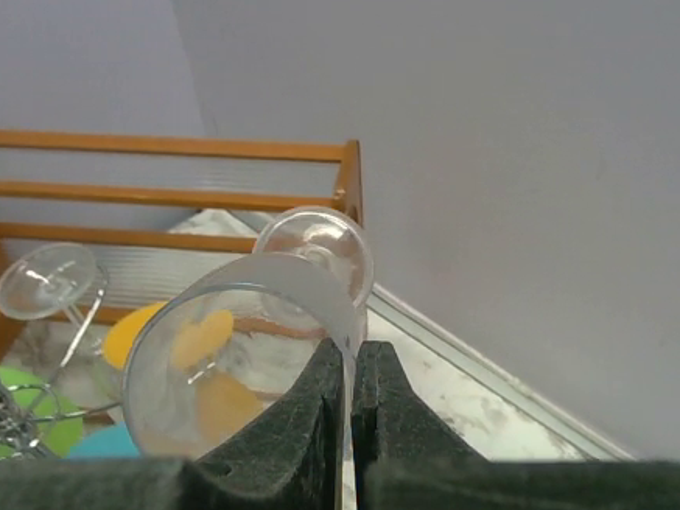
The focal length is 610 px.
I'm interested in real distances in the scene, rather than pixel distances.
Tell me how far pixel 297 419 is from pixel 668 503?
6.8 centimetres

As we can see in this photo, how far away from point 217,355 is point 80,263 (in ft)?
1.036

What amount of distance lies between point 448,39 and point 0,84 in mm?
561

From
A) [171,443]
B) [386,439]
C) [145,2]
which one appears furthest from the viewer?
[145,2]

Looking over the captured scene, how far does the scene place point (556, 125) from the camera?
1.775 ft

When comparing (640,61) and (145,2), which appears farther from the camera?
(145,2)

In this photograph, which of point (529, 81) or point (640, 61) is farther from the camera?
point (529, 81)

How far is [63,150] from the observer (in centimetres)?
67.0

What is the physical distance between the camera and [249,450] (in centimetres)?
8.2

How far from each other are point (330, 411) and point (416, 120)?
1.968 ft

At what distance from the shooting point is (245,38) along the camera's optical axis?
82.0cm

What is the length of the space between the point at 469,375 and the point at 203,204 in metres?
0.402

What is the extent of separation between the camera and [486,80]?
0.573 metres

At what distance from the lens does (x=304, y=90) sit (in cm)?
78.8

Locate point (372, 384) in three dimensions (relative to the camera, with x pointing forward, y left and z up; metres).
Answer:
(0.110, -0.006, -0.023)

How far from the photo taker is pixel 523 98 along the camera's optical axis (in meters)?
0.552

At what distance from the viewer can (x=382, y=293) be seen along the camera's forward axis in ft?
2.915

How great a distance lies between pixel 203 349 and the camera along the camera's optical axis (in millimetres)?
170

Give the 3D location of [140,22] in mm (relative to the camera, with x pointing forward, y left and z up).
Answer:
(880, 276, 323)

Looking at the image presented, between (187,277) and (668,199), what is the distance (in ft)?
2.133

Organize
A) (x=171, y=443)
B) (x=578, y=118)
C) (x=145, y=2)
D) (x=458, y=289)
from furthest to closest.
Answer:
(x=145, y=2) > (x=458, y=289) > (x=578, y=118) > (x=171, y=443)

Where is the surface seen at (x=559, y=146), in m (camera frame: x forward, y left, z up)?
(0.551, -0.201, 0.099)

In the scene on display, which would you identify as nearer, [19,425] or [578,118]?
[19,425]
